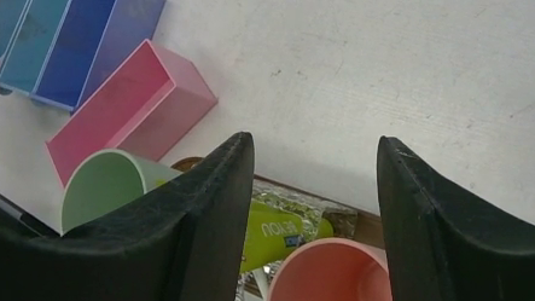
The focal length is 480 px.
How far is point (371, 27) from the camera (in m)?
0.480
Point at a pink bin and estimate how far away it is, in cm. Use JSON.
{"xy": [170, 105], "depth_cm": 48.0}
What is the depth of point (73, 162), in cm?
51.9
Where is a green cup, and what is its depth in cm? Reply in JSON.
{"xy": [111, 178], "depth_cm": 40.0}
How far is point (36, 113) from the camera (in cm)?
64.1
